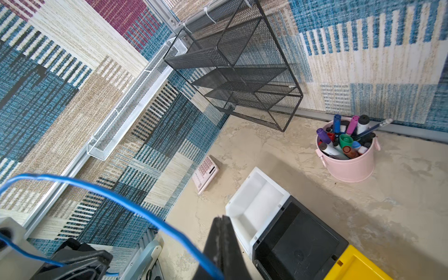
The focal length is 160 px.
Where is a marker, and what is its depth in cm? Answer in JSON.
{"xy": [350, 153], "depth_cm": 29.5}
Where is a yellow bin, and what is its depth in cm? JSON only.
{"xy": [353, 267], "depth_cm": 27.3}
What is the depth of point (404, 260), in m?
0.273
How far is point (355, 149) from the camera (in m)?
0.295
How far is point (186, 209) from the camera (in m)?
0.662
